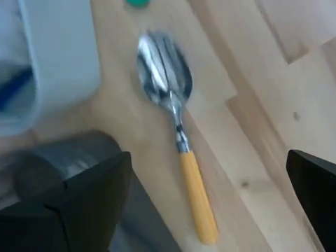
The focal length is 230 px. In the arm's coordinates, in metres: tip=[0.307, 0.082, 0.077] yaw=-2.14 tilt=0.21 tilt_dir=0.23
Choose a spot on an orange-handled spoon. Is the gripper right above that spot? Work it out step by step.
Orange-handled spoon: at (196, 186)
Where the gripper would land: (221, 125)
Gap right in the picture ~ -0.019 m
Gap up in the picture ~ -0.054 m
Picture right, in the arm's axes = (cos(yaw), sin(yaw)) = (cos(-2.14), sin(-2.14)) = (-0.539, -0.842)
Picture up, in the arm's axes = (-sin(yaw), cos(yaw)) = (0.842, -0.539)
Move = gap right * picture right + gap up * picture up = -0.019 * (-0.539, -0.842) + (-0.054) * (0.842, -0.539) = (-0.035, 0.045) m
Target = tip + move = (0.307, 0.082) + (-0.035, 0.045) = (0.272, 0.127) m
Length of the move = sqrt((-0.035)**2 + 0.045**2) = 0.057 m
Lined up (within 0.02 m)? 0.057 >= 0.02, so no
